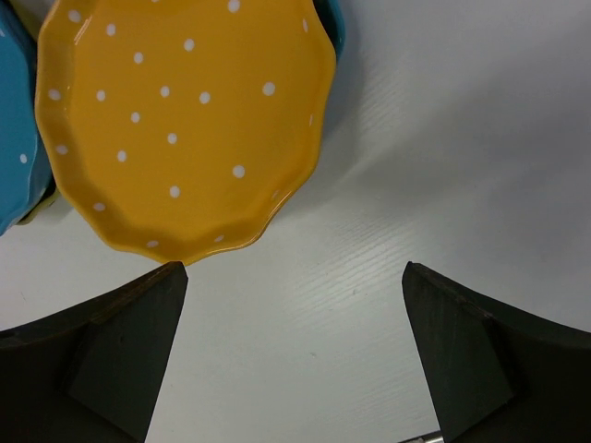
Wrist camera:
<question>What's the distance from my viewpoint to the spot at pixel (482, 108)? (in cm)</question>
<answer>Roughly 19.5 cm.</answer>
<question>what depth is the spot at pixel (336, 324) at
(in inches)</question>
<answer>Roughly 10.3 in.</answer>
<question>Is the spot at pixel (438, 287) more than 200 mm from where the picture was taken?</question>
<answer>Nope.</answer>
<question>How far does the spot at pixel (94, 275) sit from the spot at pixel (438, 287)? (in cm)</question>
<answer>Roughly 30.5 cm.</answer>
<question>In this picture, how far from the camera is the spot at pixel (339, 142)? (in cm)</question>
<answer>Roughly 22.4 cm.</answer>
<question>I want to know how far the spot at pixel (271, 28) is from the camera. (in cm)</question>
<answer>Roughly 18.6 cm.</answer>
